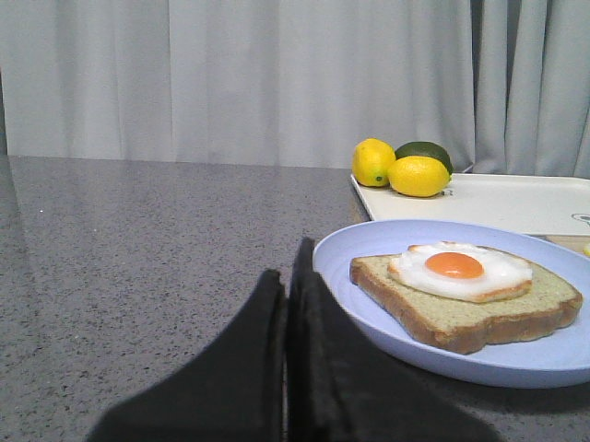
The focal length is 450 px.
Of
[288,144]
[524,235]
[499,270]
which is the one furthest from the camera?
[288,144]

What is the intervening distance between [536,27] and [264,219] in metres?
0.516

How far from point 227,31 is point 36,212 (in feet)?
1.284

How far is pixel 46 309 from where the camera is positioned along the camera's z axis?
0.324 metres

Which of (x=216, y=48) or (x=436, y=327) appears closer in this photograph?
(x=436, y=327)

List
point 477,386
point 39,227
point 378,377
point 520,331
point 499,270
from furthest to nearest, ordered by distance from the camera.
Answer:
point 39,227 > point 499,270 > point 520,331 > point 477,386 > point 378,377

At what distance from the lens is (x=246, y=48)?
729 mm

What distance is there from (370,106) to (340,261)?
44.0cm

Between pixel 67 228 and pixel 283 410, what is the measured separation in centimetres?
45.1

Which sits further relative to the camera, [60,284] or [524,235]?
[524,235]

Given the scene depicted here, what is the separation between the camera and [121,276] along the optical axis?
14.80 inches

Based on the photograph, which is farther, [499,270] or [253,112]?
[253,112]

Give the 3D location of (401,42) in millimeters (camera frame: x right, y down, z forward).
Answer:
(169, -252, 725)

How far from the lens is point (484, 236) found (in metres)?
0.423

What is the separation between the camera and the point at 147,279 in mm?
372

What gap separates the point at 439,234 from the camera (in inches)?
17.11

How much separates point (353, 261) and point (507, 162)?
541 mm

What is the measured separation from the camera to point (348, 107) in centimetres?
76.3

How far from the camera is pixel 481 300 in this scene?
29.7 cm

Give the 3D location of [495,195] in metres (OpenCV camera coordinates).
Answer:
(0.285, -0.007, 0.648)

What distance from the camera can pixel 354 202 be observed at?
603 millimetres

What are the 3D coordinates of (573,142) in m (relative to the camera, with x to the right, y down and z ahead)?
(0.467, -0.098, 0.766)

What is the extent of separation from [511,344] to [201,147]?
608 mm
